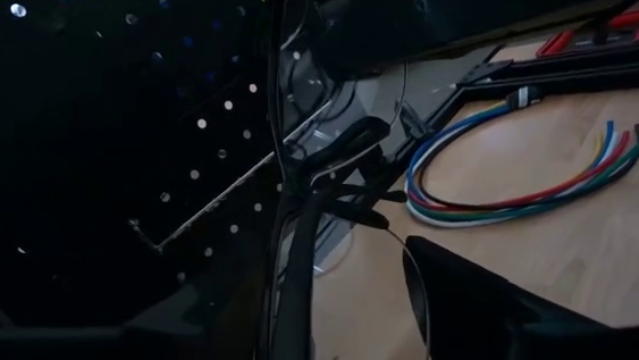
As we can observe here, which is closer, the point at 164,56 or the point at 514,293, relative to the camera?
the point at 514,293

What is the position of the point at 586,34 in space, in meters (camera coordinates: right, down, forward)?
(0.379, -0.206, 0.537)

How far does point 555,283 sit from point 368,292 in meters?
0.142

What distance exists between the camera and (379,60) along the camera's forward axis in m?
0.112

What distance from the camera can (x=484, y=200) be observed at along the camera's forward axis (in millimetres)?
357

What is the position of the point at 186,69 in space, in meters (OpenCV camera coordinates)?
(-0.114, -0.094, 0.313)

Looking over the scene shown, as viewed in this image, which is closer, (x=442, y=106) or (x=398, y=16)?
(x=398, y=16)

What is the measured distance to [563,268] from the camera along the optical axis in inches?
10.45

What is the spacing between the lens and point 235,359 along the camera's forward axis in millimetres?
68

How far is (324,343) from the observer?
0.984 feet

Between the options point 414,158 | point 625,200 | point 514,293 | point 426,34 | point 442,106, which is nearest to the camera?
point 514,293

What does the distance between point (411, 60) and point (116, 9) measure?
26.7 centimetres

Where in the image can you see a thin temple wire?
(426,301)

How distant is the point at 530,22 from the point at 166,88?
0.919 ft

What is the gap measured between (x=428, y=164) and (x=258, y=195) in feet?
0.706

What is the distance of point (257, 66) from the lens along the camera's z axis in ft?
1.164

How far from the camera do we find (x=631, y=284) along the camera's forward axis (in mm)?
236

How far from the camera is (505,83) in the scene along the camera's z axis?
1.635ft

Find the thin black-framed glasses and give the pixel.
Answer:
[338, 155]
